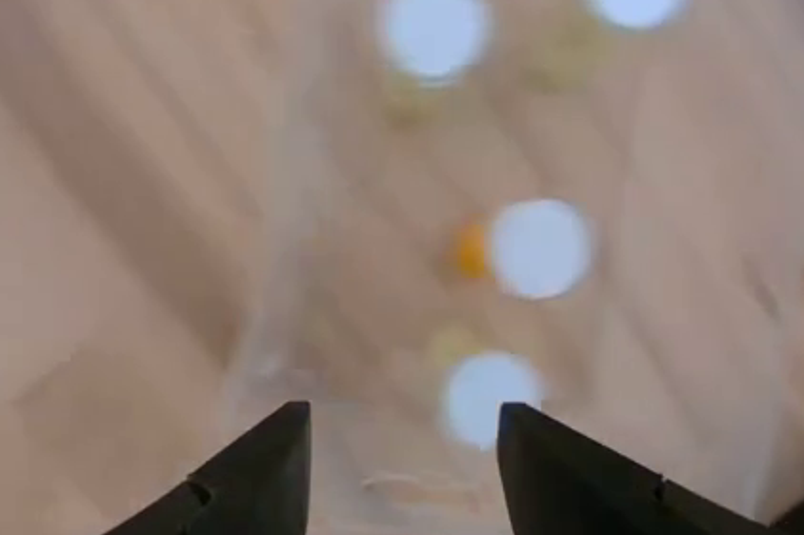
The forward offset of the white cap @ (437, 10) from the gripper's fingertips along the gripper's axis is 0.075 metres.
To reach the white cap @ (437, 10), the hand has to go right.
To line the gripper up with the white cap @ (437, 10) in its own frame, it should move 0.010 metres to the right and 0.075 metres up.
